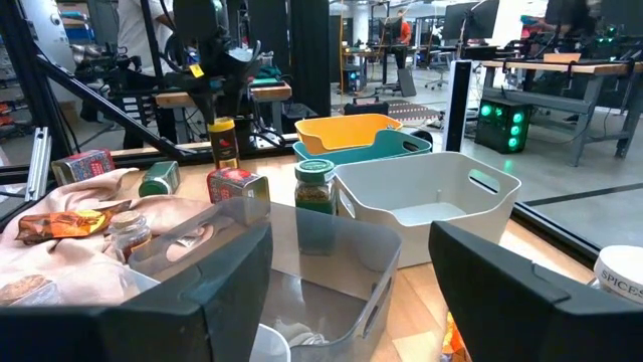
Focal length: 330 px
Would shifting the green-lidded jar at (315, 194) to the left, in the camera's view, reduce its clearance from the small jar at (131, 230)?
Answer: Yes
As the wrist camera sees it, which direction, right or left, takes the gripper away from contact with the small jar at (131, 230)?
Answer: Right
